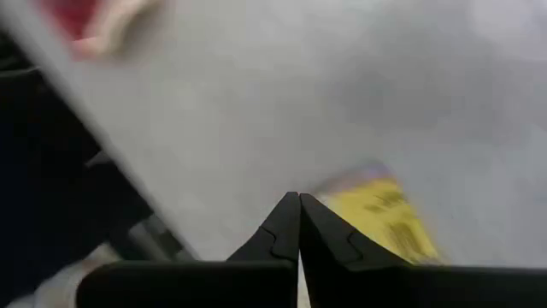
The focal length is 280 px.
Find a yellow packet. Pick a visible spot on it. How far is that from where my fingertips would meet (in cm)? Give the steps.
Where the fingertips would meet: at (301, 202), depth ≈ 10.9 cm
Yellow packet: at (385, 217), depth ≈ 16.1 cm
Forward = object depth - fingertip depth = 16.1 - 10.9 = 5.2 cm
Right of the fingertips ≈ 5.5 cm
Down from the fingertips ≈ 1.8 cm
Total distance = sqrt(forward^2 + right^2 + down^2) = sqrt(5.2^2 + 5.5^2 + 1.8^2) = 7.8 cm
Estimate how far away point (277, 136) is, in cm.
17.2
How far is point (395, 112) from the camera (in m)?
0.14
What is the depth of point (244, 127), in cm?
18.0
